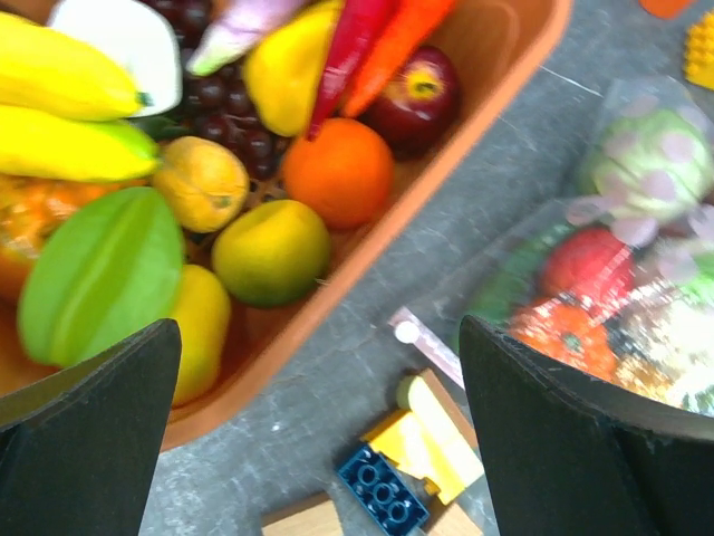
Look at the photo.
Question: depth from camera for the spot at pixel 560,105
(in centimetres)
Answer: around 47.3 cm

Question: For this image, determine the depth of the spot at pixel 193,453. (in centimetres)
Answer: around 33.1 cm

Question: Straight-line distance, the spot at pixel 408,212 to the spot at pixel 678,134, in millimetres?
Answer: around 254 mm

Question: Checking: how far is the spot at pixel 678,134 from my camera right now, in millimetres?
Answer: around 358 mm

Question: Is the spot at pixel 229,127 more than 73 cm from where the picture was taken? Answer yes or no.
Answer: no

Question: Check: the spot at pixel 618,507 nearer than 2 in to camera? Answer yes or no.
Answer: no

